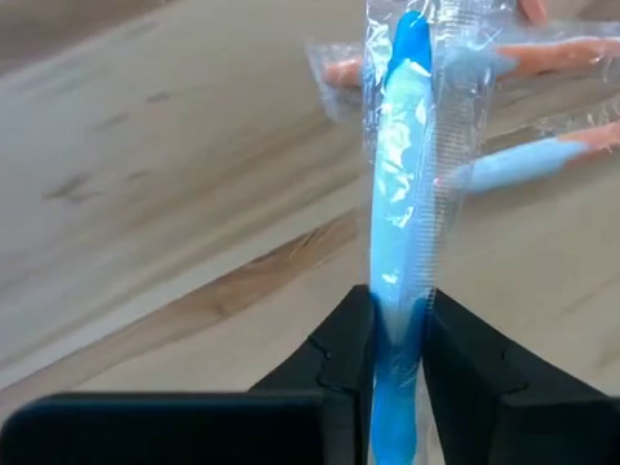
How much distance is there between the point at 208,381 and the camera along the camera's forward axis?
174 mm

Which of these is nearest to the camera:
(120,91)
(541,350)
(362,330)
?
(362,330)

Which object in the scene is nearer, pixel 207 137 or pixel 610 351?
pixel 207 137

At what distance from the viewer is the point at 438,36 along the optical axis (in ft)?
0.485

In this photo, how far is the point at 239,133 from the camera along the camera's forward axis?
15.1 cm

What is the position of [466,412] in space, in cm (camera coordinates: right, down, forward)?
(2.6, 2.9, 6.5)

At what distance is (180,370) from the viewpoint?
17.1 centimetres

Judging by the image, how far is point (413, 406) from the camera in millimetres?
96

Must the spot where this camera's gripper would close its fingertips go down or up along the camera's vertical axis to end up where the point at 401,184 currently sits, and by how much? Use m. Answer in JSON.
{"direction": "up", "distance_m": 0.030}

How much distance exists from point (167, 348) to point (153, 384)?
0.055 feet

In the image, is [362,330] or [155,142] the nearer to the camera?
[362,330]

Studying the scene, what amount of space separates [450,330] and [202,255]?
108mm

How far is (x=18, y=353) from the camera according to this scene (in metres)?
0.161

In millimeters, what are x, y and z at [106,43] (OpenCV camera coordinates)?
(-64, -60, 139)

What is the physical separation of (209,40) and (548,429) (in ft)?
0.472

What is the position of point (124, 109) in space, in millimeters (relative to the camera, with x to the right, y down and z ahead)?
(-61, -41, 145)

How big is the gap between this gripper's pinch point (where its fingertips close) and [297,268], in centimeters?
6.5

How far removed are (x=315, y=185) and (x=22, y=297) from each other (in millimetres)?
110

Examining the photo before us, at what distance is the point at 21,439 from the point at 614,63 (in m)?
0.215

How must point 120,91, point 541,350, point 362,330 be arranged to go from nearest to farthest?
point 362,330, point 120,91, point 541,350

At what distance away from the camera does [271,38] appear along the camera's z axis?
14.5 centimetres

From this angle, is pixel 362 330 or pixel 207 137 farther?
pixel 207 137

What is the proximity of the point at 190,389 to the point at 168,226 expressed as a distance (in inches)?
2.67

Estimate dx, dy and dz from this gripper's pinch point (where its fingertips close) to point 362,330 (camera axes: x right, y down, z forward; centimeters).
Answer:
(-1.2, -0.2, -3.1)

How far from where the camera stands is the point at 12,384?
16.3 cm

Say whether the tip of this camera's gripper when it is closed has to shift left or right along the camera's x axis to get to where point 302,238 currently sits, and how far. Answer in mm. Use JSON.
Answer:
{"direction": "left", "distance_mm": 24}

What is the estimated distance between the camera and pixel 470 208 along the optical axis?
0.170 m
